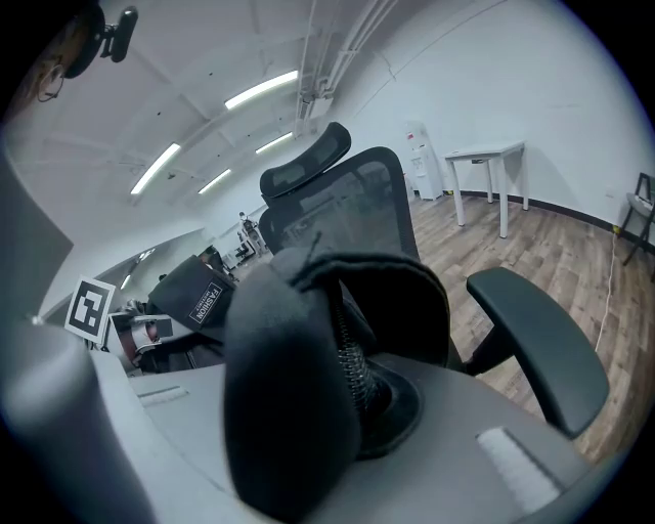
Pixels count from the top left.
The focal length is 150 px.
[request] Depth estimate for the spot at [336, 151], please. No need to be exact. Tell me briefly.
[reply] The camera is 0.4 metres from the spot at [336, 151].
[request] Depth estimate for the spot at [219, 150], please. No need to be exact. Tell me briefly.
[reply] The camera is 3.3 metres from the spot at [219, 150].
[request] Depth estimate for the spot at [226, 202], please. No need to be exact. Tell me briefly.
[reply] The camera is 4.5 metres from the spot at [226, 202].
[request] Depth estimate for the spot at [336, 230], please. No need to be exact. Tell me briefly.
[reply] The camera is 0.5 metres from the spot at [336, 230].
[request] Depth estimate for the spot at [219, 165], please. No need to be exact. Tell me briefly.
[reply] The camera is 3.8 metres from the spot at [219, 165].
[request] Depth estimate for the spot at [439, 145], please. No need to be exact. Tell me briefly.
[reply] The camera is 1.7 metres from the spot at [439, 145].
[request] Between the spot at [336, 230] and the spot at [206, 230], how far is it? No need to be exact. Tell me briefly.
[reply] My estimate is 6.1 metres.
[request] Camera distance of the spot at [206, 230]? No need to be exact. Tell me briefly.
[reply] The spot at [206, 230] sits about 4.7 metres away.
